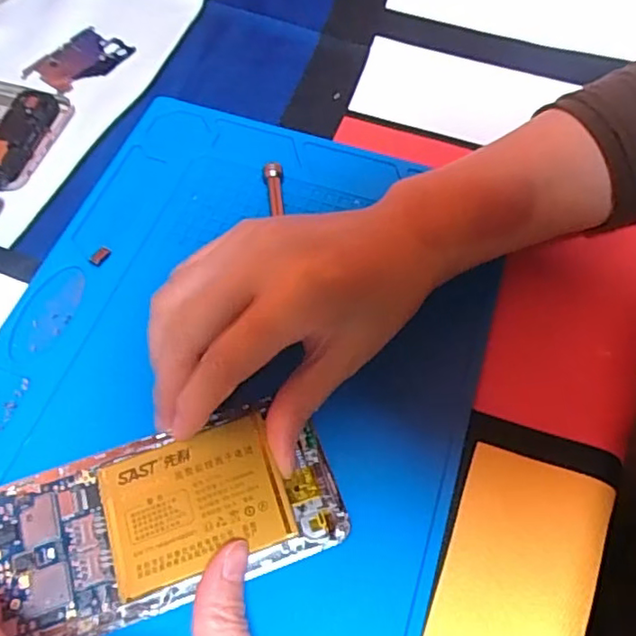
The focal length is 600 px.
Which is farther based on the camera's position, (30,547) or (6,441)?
(6,441)

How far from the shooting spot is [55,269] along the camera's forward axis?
1.027 ft

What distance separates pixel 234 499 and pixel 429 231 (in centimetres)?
14.3

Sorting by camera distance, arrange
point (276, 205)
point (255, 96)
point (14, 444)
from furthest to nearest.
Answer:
point (255, 96)
point (276, 205)
point (14, 444)

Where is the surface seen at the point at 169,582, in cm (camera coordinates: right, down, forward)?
(-5.8, 10.4, 23.6)

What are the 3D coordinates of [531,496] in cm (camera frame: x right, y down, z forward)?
(9.5, 7.9, 26.7)

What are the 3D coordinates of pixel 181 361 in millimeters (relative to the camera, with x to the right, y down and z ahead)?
(-56, 18, 248)

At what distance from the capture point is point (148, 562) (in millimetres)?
239

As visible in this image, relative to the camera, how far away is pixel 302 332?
235mm

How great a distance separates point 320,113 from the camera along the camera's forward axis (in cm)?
37.7

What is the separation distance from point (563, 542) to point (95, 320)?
0.24 metres

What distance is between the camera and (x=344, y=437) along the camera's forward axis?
10.66 inches

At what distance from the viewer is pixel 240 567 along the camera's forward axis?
0.23 metres

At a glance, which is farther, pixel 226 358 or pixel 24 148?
pixel 24 148

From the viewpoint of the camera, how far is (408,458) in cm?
27.1

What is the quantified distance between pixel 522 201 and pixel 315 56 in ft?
0.62

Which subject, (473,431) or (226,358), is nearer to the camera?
(226,358)

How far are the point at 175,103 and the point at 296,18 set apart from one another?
0.12 meters

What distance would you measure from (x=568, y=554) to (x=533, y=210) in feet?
0.51

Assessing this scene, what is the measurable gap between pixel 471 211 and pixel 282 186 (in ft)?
0.38

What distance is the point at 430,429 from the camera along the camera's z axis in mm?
277

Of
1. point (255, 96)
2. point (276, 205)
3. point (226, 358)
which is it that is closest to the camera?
point (226, 358)

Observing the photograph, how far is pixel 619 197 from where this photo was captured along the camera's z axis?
0.30m
